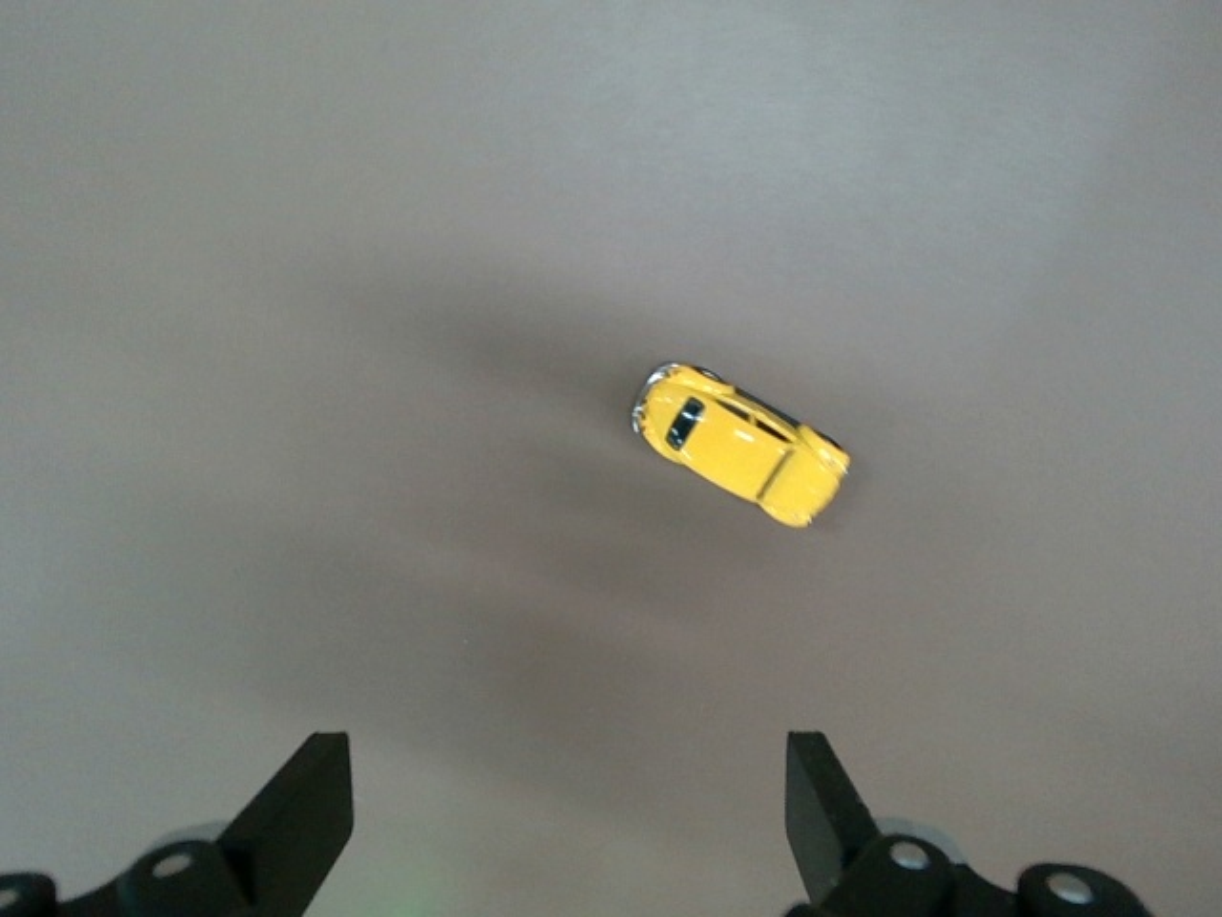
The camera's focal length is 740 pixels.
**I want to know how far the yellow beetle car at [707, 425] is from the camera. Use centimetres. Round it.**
35

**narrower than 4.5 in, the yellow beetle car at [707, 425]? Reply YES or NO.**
YES.

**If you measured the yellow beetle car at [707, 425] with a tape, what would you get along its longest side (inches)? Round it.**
4

